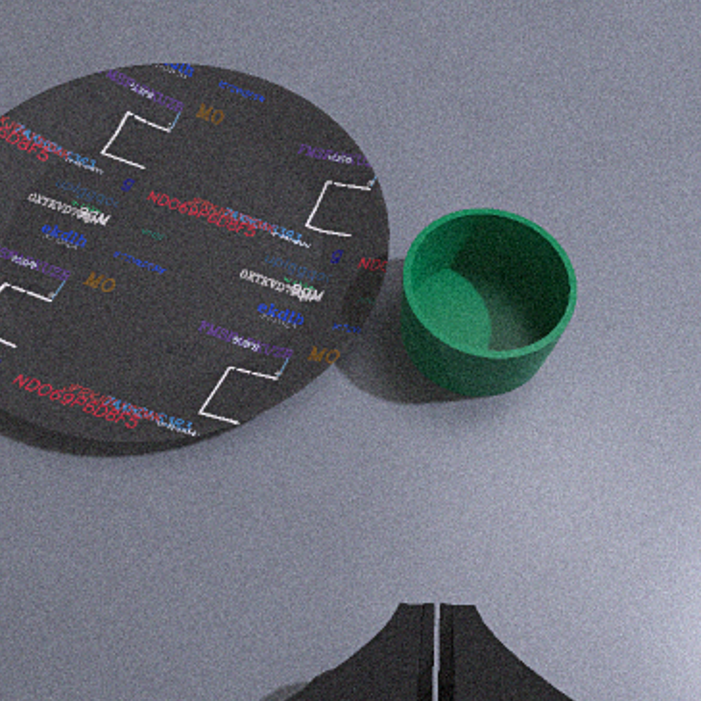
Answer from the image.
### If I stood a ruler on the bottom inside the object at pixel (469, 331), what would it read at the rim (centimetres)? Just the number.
4.2

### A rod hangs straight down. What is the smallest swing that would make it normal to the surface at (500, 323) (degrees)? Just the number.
0

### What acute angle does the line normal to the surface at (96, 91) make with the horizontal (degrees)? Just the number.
67

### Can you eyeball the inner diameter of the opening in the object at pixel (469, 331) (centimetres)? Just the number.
7.4

